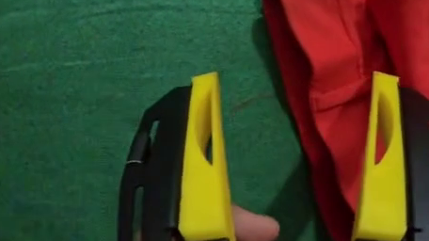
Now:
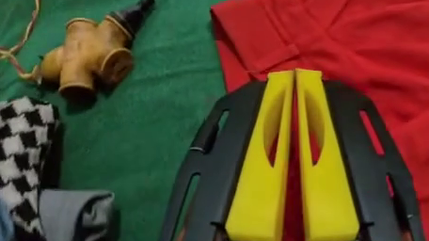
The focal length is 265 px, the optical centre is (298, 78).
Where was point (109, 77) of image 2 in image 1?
out of view
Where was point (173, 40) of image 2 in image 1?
out of view
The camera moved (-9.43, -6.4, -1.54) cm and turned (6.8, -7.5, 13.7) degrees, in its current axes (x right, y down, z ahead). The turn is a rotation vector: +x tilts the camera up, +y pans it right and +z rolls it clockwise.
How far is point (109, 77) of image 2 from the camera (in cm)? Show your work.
Same point in image 1: out of view, so can't triangulate
Depth ≈ 21.4 cm
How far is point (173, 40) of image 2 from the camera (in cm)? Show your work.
Same point in image 1: out of view, so can't triangulate
Depth ≈ 24.7 cm
